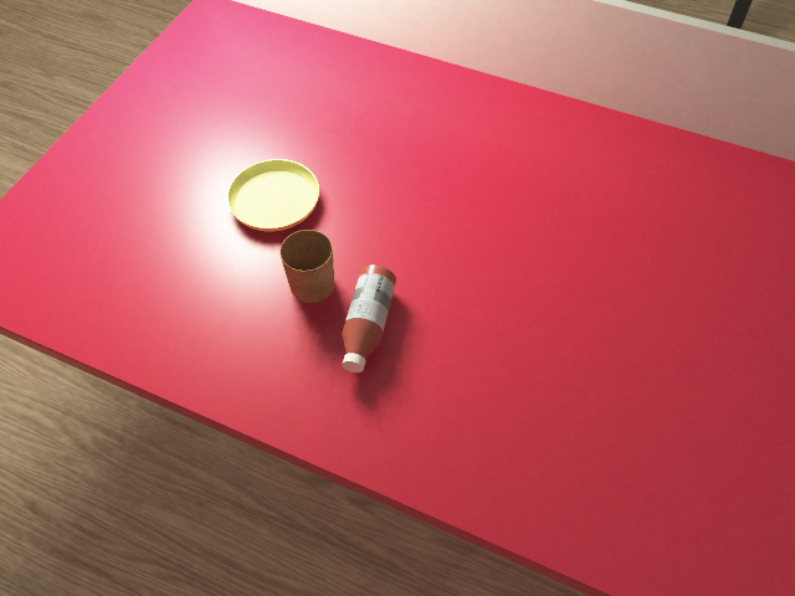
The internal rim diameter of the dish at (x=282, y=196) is 14.4 centimetres.
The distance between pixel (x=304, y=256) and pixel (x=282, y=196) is 15.0 centimetres.
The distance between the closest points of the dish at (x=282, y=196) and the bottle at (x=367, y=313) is 14.7 centimetres.
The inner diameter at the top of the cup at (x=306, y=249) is 7.3 centimetres.
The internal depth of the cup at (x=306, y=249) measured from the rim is 8.4 centimetres.
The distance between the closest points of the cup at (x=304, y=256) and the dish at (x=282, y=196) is 7.2 centimetres.
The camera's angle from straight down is 34°.
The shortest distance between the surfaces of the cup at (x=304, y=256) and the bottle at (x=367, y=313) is 3.8 centimetres.
